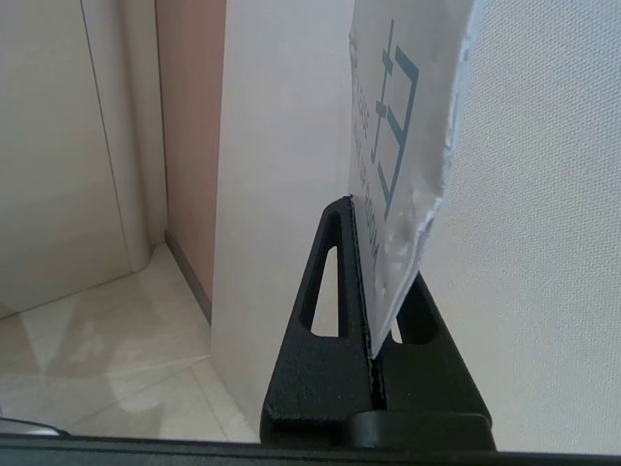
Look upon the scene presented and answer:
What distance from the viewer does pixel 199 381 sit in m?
0.789

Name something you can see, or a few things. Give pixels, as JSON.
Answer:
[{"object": "sign", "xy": [396, 130]}]

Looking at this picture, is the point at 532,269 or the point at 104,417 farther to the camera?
the point at 104,417

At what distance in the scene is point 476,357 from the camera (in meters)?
0.249

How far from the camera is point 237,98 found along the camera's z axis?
38.2 centimetres

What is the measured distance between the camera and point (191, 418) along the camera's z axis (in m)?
0.745

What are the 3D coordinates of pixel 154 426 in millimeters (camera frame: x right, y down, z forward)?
(-273, 340, 728)

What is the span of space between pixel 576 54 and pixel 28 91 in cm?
65.3

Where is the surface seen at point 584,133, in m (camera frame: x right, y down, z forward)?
(0.108, -0.039, 0.161)

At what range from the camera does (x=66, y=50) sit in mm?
562

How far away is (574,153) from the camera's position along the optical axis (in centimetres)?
16.7

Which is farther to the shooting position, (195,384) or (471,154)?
(195,384)

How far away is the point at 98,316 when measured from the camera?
85.5 cm

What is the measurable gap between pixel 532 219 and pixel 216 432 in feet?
2.323

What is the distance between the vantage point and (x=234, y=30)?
0.347m

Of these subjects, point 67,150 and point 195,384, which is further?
point 195,384

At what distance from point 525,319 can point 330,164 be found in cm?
16.2

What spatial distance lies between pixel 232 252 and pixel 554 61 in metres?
0.419
